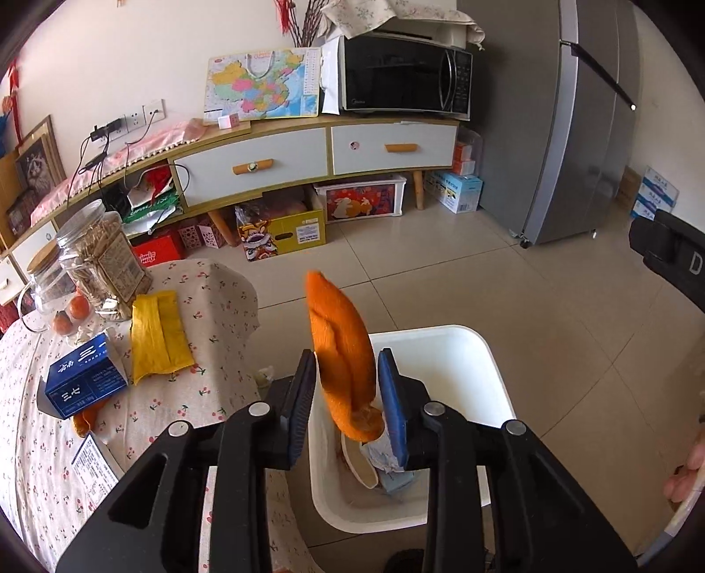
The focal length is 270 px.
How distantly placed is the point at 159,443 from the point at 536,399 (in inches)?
27.81

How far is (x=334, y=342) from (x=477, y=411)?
30.3cm

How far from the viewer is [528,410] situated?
0.481 m

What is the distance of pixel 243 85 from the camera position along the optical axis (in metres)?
0.695

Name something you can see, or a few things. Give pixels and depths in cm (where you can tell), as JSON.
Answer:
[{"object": "orange peel", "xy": [339, 348], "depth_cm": 11.3}, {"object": "blue carton", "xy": [86, 381]}, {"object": "counter", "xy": [185, 388], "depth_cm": 22.6}, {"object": "yellow packet", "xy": [159, 337], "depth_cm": 24.3}]

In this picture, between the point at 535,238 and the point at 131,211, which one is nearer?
the point at 131,211

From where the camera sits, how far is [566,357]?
56.0 cm

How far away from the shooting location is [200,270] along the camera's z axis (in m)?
0.353

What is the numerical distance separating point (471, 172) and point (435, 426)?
1200mm

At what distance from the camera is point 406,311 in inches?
27.85

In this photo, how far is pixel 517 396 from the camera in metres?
0.512

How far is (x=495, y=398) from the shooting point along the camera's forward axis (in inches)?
10.78

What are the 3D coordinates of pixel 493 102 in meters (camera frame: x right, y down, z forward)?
(0.570, -0.738, 0.750)

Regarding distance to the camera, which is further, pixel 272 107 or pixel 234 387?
pixel 272 107

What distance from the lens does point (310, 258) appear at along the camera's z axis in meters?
0.863

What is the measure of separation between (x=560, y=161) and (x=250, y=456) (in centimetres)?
101.6

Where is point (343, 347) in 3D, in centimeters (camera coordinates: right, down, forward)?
(-0.2, 2.4, 11.3)

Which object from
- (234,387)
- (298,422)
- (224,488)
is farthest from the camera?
(234,387)
